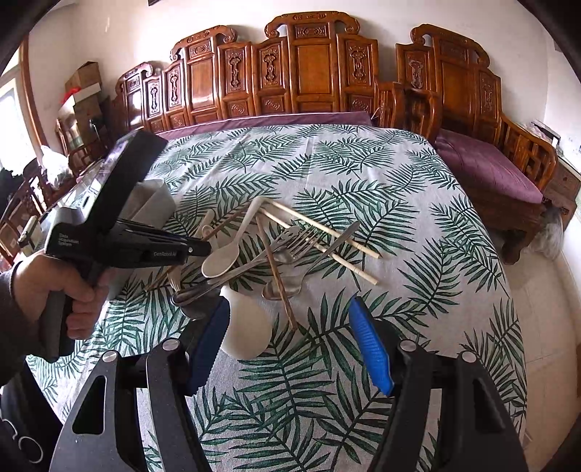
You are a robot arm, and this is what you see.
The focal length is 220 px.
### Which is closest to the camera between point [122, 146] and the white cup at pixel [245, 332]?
point [122, 146]

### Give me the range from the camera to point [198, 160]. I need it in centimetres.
47.3 cm

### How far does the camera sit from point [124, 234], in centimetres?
12.9 cm

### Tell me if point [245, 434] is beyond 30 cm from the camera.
no

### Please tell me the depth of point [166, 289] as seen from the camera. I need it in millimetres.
233 mm

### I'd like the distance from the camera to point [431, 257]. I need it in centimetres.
22.6 cm

